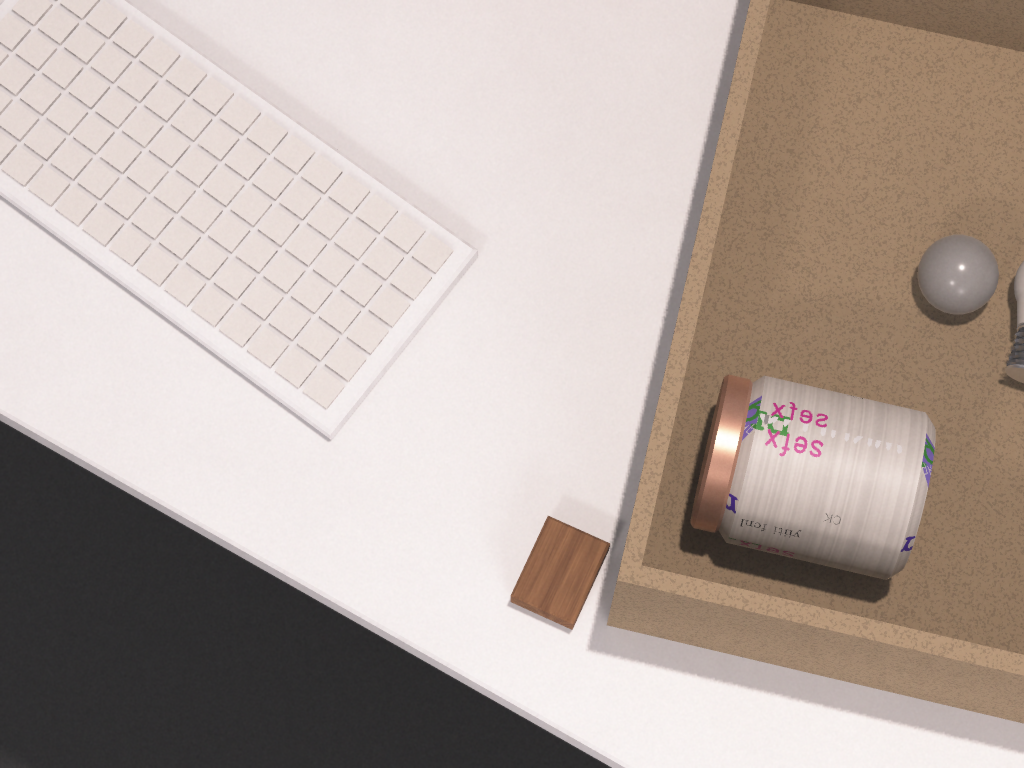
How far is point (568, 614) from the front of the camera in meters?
1.245

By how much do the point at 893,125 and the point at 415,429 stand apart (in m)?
0.316

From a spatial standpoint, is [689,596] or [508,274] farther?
[508,274]

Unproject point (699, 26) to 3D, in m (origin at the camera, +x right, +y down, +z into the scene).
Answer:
(0.106, -0.201, 1.358)

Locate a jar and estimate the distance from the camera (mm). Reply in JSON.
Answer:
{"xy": [815, 475], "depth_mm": 1194}

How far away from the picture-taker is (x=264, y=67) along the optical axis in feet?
4.428

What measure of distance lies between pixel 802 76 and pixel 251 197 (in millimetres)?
314

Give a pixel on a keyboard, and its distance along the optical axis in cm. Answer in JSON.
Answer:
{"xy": [215, 204], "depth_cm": 131.2}

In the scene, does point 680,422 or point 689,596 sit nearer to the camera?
point 689,596

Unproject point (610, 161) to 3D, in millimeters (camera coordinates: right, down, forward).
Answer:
(55, -123, 1335)

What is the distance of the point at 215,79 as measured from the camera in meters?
1.332

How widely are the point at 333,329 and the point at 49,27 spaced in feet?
0.778

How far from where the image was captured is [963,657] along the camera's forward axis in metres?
1.139

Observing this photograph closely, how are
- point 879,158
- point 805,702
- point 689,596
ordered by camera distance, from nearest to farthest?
point 689,596, point 805,702, point 879,158

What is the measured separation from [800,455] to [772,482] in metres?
0.019

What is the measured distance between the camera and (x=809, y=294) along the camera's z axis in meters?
1.311

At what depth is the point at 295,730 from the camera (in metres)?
2.175

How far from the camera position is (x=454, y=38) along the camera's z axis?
1.355 meters

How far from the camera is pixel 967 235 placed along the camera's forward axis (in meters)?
1.321
